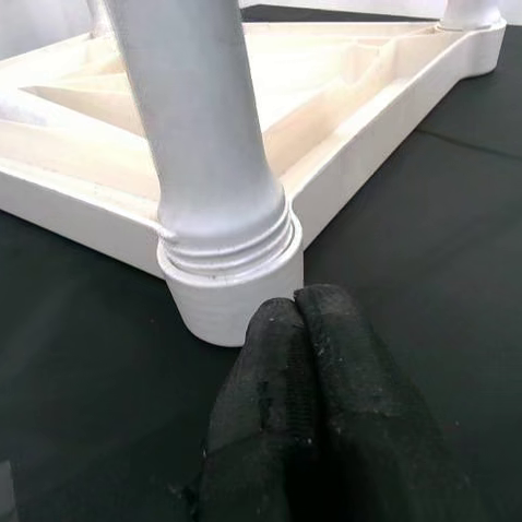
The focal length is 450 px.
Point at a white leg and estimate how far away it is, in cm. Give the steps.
Location: (454, 19)
Opposite edges: (443, 15), (500, 15)
Size in pixels = 500 - 443 = 57 px
Physical size ~ 4.1 cm
Distance from the camera = focal length * physical size / size in pixels = 450 * 4.1 / 57 = 32.4 cm
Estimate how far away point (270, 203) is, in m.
0.13
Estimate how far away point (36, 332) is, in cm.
17.6
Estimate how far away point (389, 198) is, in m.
0.23
